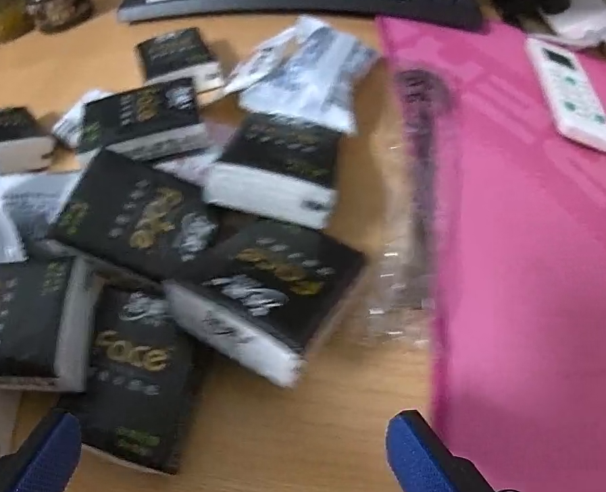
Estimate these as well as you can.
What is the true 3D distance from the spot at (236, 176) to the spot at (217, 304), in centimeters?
5.6 cm
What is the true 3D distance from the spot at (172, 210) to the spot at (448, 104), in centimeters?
17.0 cm
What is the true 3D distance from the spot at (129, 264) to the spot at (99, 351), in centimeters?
3.4 cm
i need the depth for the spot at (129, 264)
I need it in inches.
5.6 in
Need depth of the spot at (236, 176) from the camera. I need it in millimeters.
154 mm
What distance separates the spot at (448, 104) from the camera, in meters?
0.227 m
